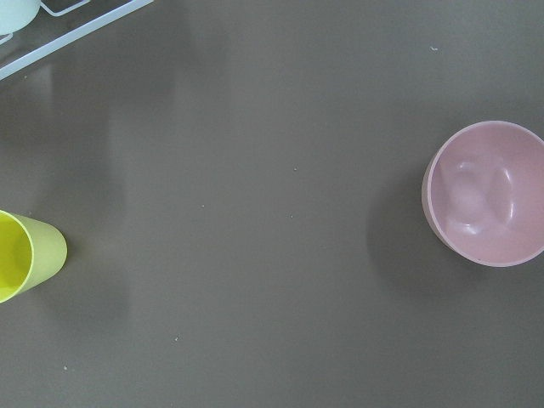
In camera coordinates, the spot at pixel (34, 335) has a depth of 37.9 cm.
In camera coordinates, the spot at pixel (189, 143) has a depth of 39.9 cm.
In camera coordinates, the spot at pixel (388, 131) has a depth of 41.4 cm.
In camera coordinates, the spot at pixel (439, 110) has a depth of 42.0 cm.
